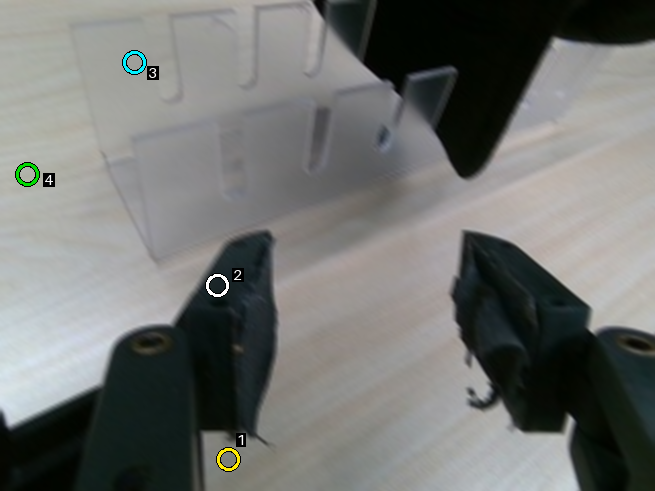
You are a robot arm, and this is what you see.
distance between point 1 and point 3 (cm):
16.0
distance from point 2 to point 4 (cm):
17.8
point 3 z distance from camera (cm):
18.4
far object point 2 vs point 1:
point 1
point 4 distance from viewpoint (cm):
20.6
